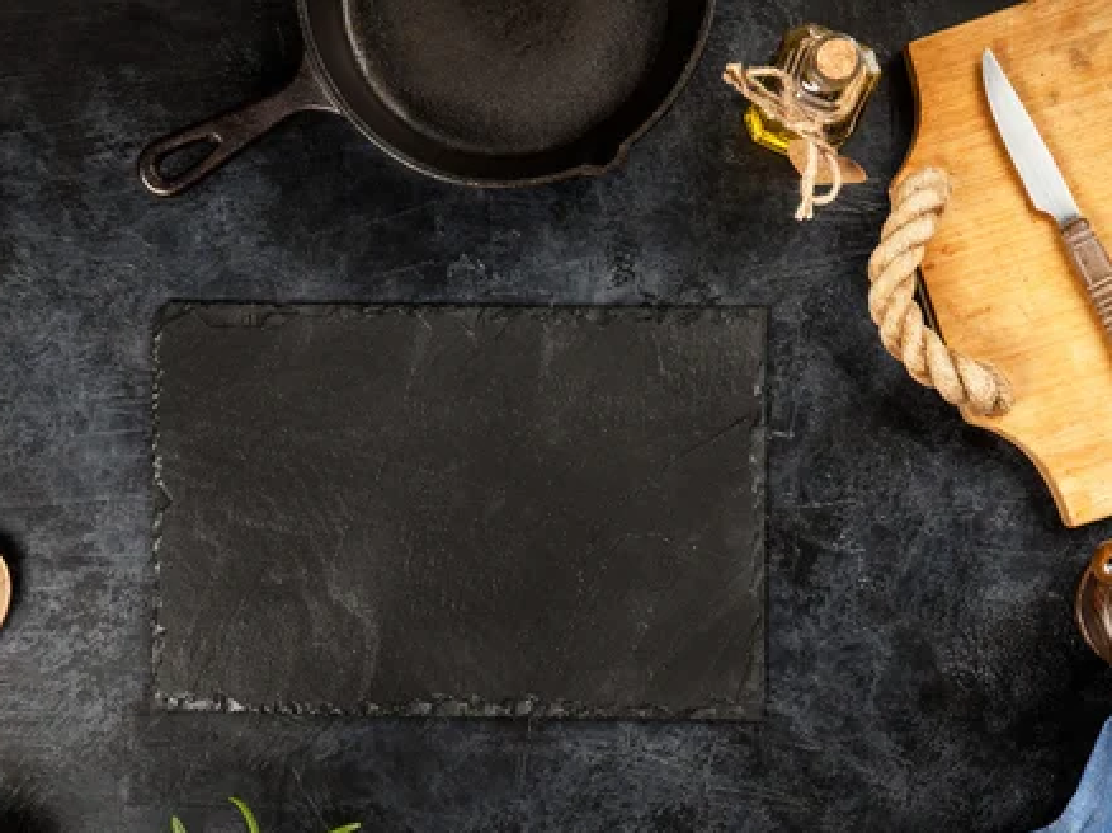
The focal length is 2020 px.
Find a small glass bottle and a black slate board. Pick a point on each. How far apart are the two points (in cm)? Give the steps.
Small glass bottle: at (821, 85), depth ≈ 95.3 cm
Black slate board: at (460, 509), depth ≈ 102.1 cm
Offset across the image ≈ 26.2 cm
Depth offset = 102.1 - 95.3 = 6.8 cm
Distance = √(offset across the image² + depth offset²) = √(26.2² + 6.8²) = 27.1 cm
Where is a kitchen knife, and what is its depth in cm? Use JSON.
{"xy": [1090, 262], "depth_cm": 97.8}
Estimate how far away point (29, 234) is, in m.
1.01
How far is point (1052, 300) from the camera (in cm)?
99.4
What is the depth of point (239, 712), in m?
1.02
